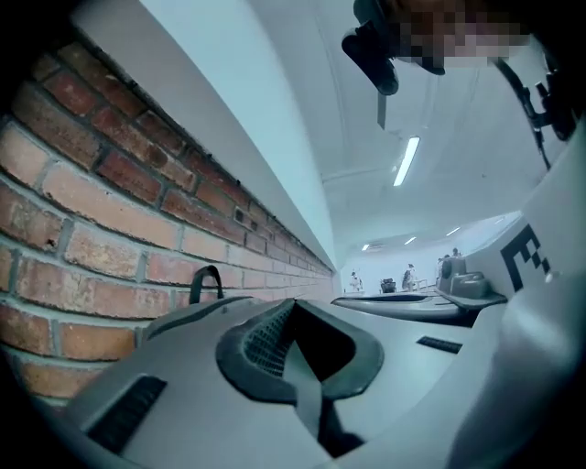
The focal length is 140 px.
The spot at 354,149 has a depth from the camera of 2.021 m.
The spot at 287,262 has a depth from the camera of 0.677 m.
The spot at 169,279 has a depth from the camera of 0.179 m.
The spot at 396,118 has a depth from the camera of 1.093 m.
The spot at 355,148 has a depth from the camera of 2.007 m.
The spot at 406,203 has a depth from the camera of 2.991 m.
